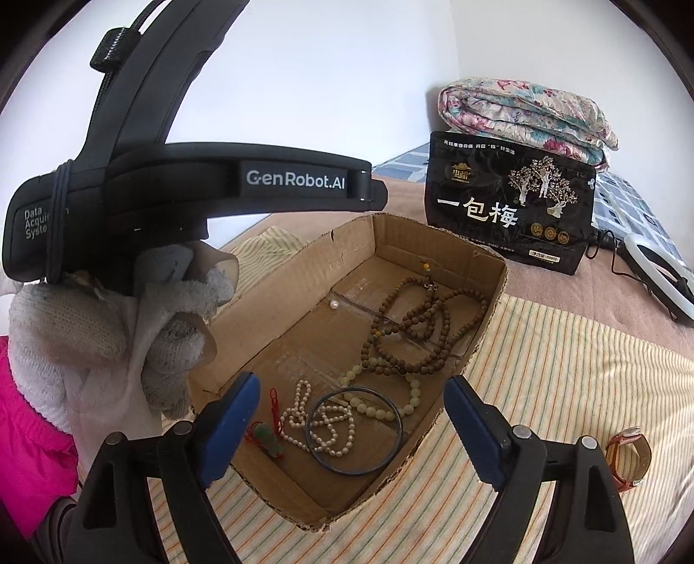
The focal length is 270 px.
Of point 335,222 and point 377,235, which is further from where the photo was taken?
point 335,222

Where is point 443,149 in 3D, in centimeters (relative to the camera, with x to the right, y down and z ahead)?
(12.6, -20.2, 29.8)

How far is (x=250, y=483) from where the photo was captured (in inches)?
4.35

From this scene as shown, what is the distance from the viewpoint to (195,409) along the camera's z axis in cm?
14.4

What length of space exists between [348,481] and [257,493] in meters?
0.073

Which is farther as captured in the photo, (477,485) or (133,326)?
(477,485)

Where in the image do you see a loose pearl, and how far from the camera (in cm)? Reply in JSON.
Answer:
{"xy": [334, 306], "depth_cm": 27.5}

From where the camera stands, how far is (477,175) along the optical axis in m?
0.290

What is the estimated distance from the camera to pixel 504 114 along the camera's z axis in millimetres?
690

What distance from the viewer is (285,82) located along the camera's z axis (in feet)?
1.251

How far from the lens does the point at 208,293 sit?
0.100m

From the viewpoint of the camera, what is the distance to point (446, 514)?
0.129 metres

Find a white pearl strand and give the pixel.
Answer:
[325, 420]

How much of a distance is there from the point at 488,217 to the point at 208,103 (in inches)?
18.08

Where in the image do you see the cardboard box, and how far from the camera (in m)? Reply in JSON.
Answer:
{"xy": [278, 300], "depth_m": 0.246}

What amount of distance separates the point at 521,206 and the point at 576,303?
14.3 centimetres

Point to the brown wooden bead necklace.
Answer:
(423,323)

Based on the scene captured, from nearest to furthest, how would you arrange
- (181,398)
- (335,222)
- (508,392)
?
(181,398) → (508,392) → (335,222)

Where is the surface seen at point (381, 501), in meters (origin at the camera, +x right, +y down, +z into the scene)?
(0.022, 0.138, 0.145)

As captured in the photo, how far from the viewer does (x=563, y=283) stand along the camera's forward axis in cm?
26.6

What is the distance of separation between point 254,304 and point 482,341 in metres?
0.214
